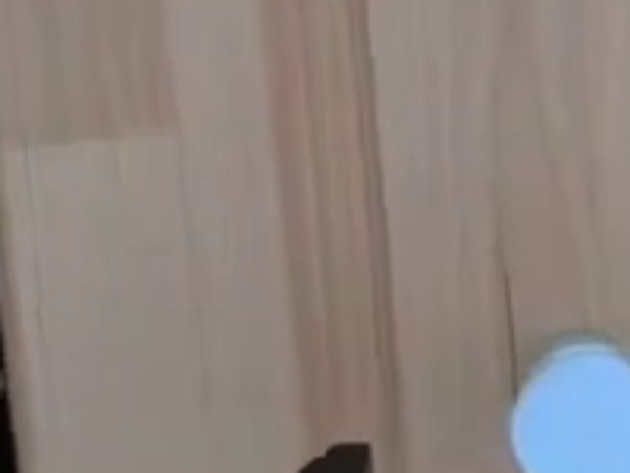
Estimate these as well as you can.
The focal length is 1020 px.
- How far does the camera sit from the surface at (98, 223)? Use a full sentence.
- In camera coordinates, the surface at (98, 223) has a depth of 25.5 centimetres.
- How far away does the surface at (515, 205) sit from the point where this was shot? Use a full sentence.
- From where the picture was taken, the surface at (515, 205) is about 23.0 centimetres away.
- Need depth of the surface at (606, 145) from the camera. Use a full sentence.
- The camera is separated from the surface at (606, 145) by 22.5 centimetres.
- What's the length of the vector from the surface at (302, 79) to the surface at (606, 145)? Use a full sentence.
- From the surface at (302, 79) to the surface at (606, 145) it is 7.1 centimetres.
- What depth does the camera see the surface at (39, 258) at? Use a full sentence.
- The surface at (39, 258) appears at a camera distance of 25.8 centimetres.
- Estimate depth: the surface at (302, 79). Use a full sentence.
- The range from the camera to the surface at (302, 79) is 24.2 centimetres.
